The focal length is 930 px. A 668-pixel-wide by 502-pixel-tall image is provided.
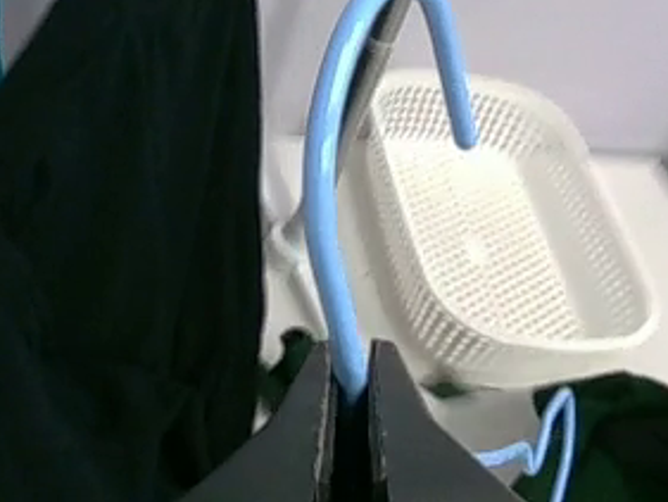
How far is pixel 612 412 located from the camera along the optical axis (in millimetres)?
515

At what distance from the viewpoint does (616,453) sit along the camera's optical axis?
1.661 feet

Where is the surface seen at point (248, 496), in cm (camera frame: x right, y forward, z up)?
(-0.8, 8.5, -2.2)

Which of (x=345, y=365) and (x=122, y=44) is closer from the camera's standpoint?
(x=345, y=365)

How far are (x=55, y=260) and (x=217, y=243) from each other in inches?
9.20

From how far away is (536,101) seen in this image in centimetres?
101.6

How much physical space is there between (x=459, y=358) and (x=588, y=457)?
11.08 inches

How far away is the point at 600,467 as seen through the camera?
0.511 metres

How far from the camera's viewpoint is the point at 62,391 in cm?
46.5

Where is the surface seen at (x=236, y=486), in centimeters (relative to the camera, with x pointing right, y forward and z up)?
(-0.9, 8.8, -2.2)

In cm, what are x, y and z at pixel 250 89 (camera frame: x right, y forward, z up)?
(-6.1, 69.1, 12.0)

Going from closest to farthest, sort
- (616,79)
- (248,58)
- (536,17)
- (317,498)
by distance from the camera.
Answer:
(317,498) < (248,58) < (536,17) < (616,79)

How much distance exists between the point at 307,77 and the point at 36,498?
60.8cm

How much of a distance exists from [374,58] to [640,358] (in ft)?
1.470

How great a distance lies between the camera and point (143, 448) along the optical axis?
19.77 inches

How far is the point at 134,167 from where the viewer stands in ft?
1.668

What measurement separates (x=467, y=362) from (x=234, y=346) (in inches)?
8.81

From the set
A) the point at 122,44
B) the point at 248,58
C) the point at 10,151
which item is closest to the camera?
the point at 10,151

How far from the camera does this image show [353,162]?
86.5cm

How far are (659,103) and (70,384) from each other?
0.883 m

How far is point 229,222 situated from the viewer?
69.6cm

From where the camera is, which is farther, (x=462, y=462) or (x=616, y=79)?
(x=616, y=79)

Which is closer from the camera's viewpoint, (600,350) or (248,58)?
(248,58)
